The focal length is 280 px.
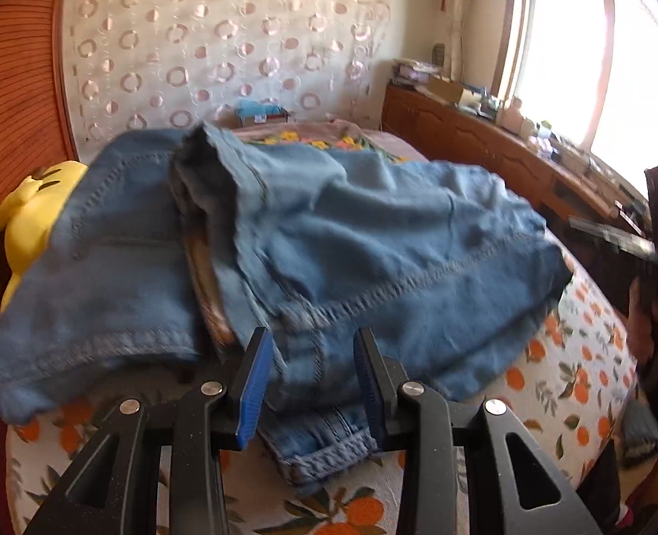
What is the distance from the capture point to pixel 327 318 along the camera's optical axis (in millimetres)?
146

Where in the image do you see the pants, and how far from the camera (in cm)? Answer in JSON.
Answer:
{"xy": [320, 453], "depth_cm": 10.6}

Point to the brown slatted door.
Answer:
(5, 99)

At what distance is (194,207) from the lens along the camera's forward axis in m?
0.155

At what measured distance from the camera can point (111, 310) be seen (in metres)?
0.102

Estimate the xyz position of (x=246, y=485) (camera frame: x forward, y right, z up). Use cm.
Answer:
(10.6, -4.0, -11.1)

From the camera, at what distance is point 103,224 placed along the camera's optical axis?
153 millimetres

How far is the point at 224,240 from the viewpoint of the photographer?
0.475 ft

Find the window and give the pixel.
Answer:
(592, 54)

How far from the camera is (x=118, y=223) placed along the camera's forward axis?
148 mm

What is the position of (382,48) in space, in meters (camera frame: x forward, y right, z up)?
(1.594, 0.428, 1.624)

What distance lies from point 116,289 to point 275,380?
0.091 m

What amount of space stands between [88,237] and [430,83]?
6.732 ft

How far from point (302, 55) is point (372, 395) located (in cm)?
206.9

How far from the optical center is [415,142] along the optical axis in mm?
1758

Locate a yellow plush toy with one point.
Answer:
(33, 217)

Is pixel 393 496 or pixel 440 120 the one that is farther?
pixel 440 120

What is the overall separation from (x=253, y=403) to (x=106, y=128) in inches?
84.02

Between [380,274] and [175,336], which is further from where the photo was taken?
[380,274]

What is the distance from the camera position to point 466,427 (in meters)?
0.063

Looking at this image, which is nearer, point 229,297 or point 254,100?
point 229,297
